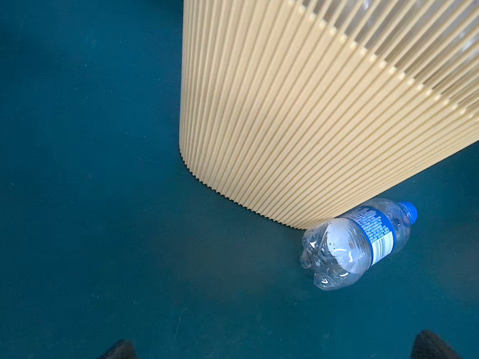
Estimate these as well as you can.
Input: The bin at (306, 112): lateral and vertical shift needed to align the TCP?
Options: right 2 centimeters and up 5 centimeters | left 2 centimeters and up 5 centimeters | right 2 centimeters and down 5 centimeters | left 2 centimeters and down 5 centimeters
Output: right 2 centimeters and up 5 centimeters
Input: can u tell if the bottle at (353, 245) is left or right of gripper
Options: right | left
Output: right
Input: Quick check: fingertips to the bottle at (353, 245), along the approach axis, how far?
Options: 33 centimeters | 22 centimeters | 14 centimeters | 52 centimeters
Output: 14 centimeters
